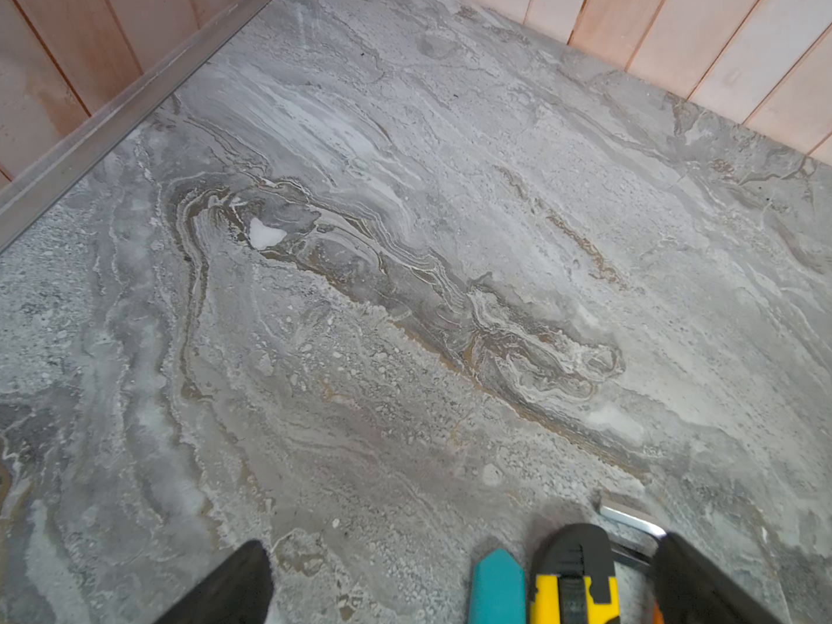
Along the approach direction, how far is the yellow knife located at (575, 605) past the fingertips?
around 4.2cm
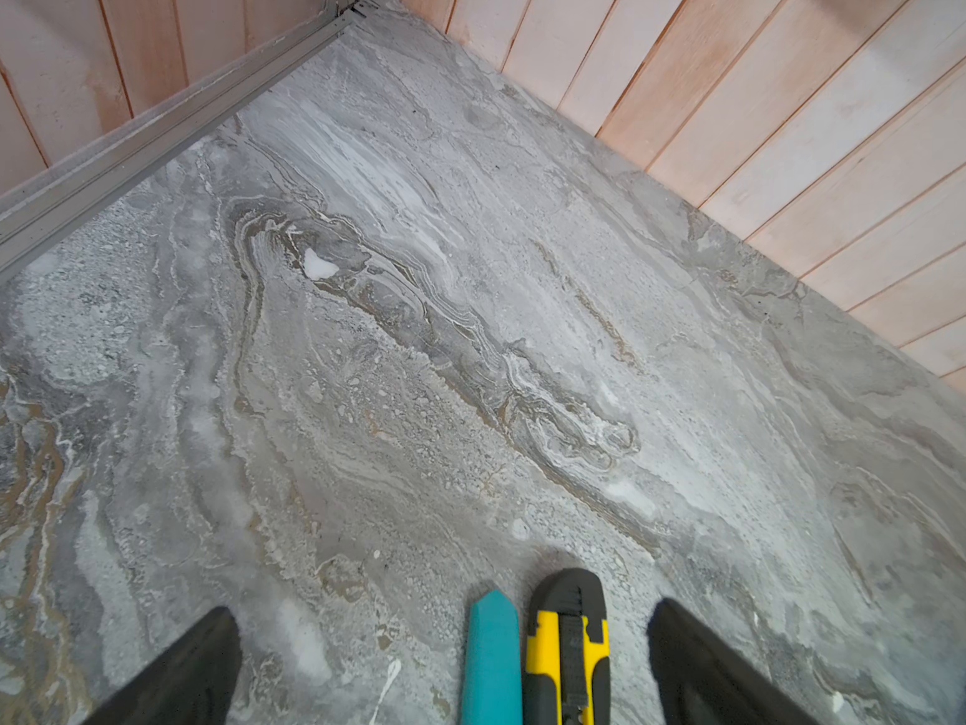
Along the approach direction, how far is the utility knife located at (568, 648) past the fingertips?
around 5.9cm
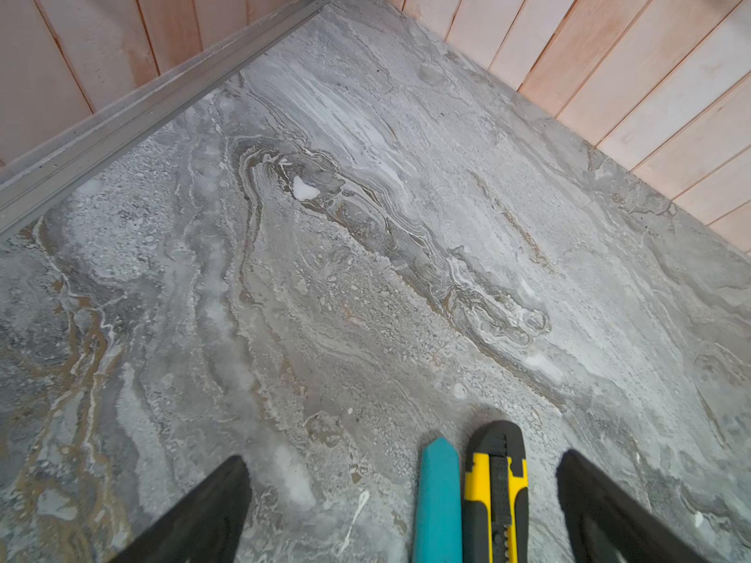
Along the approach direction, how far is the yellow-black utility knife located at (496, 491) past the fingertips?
around 5.4cm
